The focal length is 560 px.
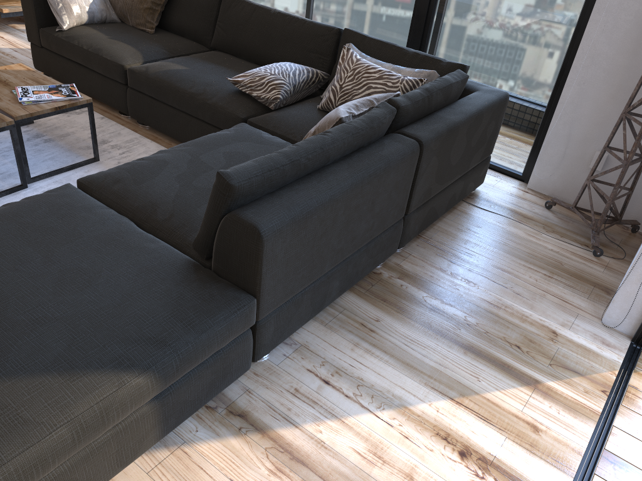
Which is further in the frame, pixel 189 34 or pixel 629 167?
pixel 189 34

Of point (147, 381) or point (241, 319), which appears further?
point (241, 319)

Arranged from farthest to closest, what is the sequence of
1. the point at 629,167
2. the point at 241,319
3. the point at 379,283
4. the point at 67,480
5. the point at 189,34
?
1. the point at 189,34
2. the point at 629,167
3. the point at 379,283
4. the point at 241,319
5. the point at 67,480

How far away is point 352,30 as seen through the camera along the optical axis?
315cm

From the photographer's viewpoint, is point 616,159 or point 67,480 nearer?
point 67,480

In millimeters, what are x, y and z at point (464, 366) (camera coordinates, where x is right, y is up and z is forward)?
(531, -434, 2061)

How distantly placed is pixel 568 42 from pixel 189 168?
2146 mm

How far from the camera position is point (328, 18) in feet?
12.5

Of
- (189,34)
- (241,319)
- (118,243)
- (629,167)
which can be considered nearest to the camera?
(241,319)

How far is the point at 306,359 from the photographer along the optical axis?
6.55 feet

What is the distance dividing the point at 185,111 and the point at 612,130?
7.33ft

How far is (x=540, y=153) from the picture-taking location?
323cm

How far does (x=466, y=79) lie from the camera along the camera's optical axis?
2728 millimetres

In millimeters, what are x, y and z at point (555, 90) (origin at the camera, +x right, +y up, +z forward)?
(1309, 885, 3100)

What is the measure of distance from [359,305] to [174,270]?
0.83 m

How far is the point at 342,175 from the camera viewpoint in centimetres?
193

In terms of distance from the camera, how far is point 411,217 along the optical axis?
2.52m

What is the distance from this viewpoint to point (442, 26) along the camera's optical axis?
336cm

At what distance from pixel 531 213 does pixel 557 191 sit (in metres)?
0.30

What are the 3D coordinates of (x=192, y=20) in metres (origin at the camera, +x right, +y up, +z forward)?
(-0.87, 1.54, 3.75)

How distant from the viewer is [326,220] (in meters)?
1.87

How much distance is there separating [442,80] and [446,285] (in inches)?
37.6

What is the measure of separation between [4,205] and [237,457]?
1.21m
